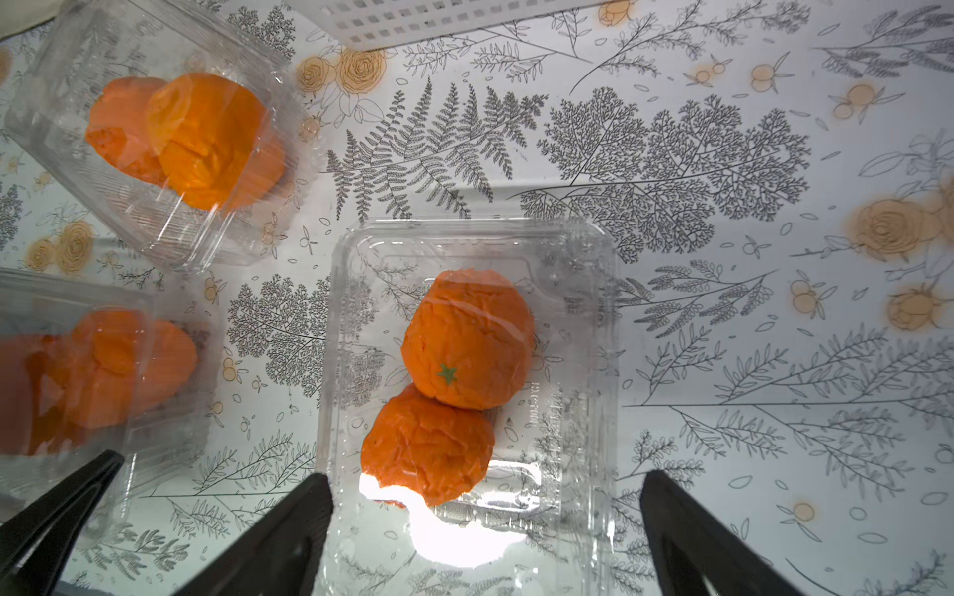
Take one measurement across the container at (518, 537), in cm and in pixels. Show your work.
Real size ≈ 18.9 cm
Edges: (320, 407), (615, 407)
Size in pixels = 615 - 320 = 295 px
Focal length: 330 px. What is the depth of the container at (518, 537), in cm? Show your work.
Depth = focal length × real size / size in pixels = 330 × 18.9 / 295 = 21.1 cm
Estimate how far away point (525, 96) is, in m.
0.218
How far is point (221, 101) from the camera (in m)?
0.200
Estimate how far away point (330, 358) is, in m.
0.229
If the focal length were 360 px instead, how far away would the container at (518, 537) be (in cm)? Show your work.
Depth = focal length × real size / size in pixels = 360 × 18.9 / 295 = 23.1 cm
